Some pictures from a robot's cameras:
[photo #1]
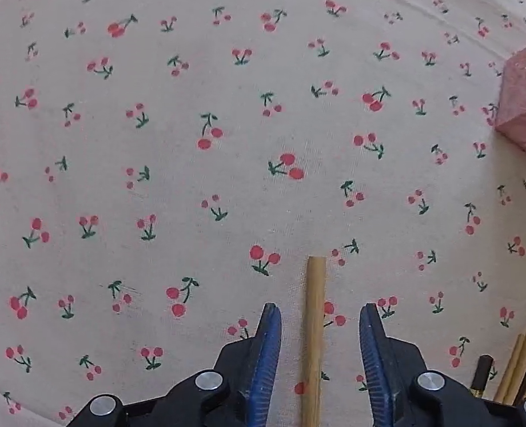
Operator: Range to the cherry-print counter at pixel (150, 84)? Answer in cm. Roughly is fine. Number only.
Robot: 17
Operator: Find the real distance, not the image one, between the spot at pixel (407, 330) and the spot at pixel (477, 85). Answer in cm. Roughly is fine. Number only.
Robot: 17
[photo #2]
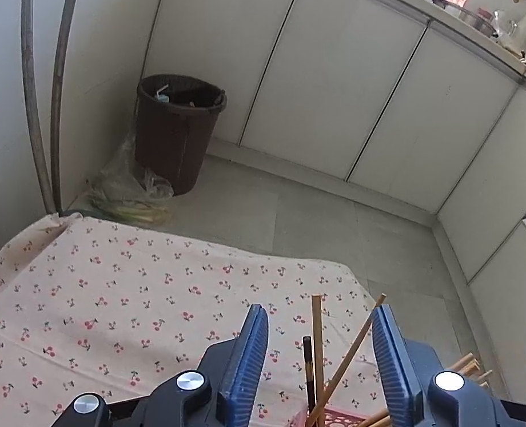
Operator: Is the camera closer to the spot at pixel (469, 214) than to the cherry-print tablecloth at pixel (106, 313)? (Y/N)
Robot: N
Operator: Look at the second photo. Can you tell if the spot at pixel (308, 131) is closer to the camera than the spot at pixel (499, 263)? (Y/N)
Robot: N
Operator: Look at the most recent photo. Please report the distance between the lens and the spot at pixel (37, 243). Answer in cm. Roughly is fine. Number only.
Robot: 46
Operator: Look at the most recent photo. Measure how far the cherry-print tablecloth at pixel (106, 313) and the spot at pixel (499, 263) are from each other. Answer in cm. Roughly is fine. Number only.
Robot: 99
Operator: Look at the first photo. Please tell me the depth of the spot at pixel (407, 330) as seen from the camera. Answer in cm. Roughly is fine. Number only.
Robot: 16
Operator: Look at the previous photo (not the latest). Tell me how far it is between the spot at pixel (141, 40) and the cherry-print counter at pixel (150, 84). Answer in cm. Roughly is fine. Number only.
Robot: 3
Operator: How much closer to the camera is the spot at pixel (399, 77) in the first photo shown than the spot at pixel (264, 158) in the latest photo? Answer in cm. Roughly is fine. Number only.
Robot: 105
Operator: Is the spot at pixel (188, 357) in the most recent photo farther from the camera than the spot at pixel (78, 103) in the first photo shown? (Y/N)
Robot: Y
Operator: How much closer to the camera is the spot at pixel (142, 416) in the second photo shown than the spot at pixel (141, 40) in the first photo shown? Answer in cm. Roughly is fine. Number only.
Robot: 10
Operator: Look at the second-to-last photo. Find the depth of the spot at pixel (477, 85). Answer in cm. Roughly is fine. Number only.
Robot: 19
